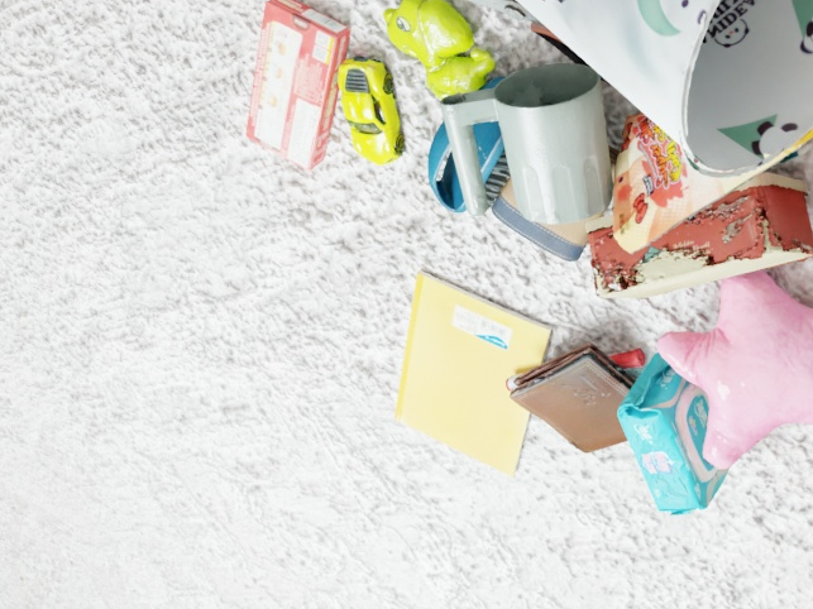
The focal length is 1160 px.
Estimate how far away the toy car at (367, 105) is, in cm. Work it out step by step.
Opposite edges: (360, 57), (380, 165)
Actual size ≈ 9.8 cm
Size in the image = √((380 - 360)² + (165 - 57)²) = 110 px
Distance = focal length · actual size / size in the image = 1160 · 9.8 / 110 = 103.3 cm
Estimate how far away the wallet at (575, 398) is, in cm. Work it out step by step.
Opposite edges: (506, 383), (633, 383)
Actual size ≈ 11.7 cm
Size in the image = 633 - 506 = 127 px
Distance = focal length · actual size / size in the image = 1160 · 11.7 / 127 = 106.9 cm
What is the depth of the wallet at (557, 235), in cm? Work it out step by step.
Opposite edges: (492, 203), (608, 222)
Actual size ≈ 10.0 cm
Size in the image = √((608 - 492)² + (222 - 203)²) = 118 px
Distance = focal length · actual size / size in the image = 1160 · 10.0 / 118 = 98.3 cm
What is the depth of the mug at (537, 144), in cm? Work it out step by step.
Opposite edges: (449, 144), (607, 144)
Actual size ≈ 12.3 cm
Size in the image = 607 - 449 = 158 px
Distance = focal length · actual size / size in the image = 1160 · 12.3 / 158 = 90.3 cm
